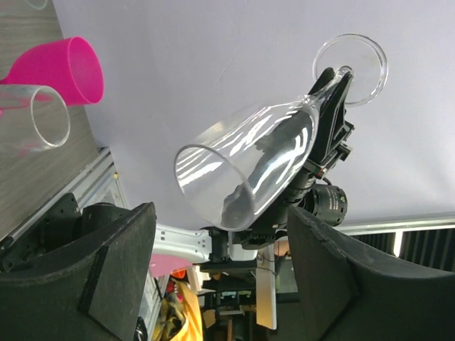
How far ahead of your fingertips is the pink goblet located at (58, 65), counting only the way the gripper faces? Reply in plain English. Around 23.9 centimetres to go.
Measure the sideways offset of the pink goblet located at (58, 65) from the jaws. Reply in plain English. Should be 18.9 centimetres left.
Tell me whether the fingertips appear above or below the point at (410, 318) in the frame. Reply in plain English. In the frame, the fingertips are above the point at (410, 318).
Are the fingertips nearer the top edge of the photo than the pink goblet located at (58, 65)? No.
